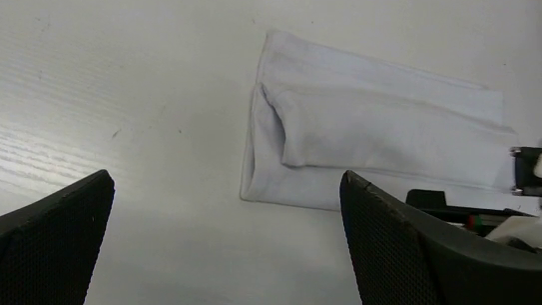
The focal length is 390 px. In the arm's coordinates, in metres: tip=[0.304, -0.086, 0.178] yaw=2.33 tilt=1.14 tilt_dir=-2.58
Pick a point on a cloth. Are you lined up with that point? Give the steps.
Cloth: at (333, 111)
Where the gripper would land, going straight down: (145, 196)
Error right in the image ≈ 0.173 m
Error up in the image ≈ 0.085 m
Image right, in the arm's axes = (cos(yaw), sin(yaw)) = (cos(2.33), sin(2.33)) = (-0.688, 0.725)
Image up, in the arm's axes = (-sin(yaw), cos(yaw)) = (-0.725, -0.688)
Move = error right × image right + error up × image up = 0.173 × (-0.688, 0.725) + 0.085 × (-0.725, -0.688) = (-0.181, 0.067) m
New position = tip + move = (0.304, -0.086) + (-0.181, 0.067) = (0.123, -0.019) m
Length of the move = √((-0.181)² + 0.067²) = 0.193 m
Lined up (within 0.02 m)? 0.193 ≥ 0.02, so no
